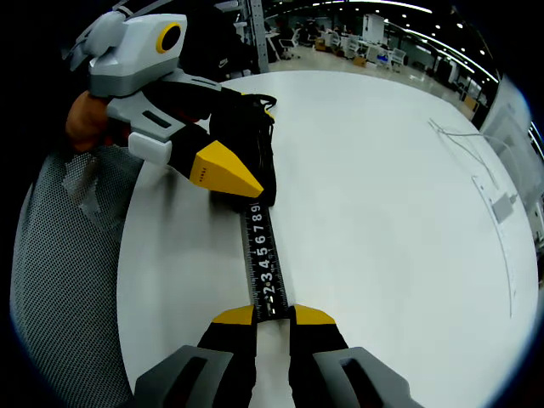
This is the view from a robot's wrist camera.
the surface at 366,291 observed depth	12 cm
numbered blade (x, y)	263,256
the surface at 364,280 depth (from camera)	13 cm
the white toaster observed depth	not in view
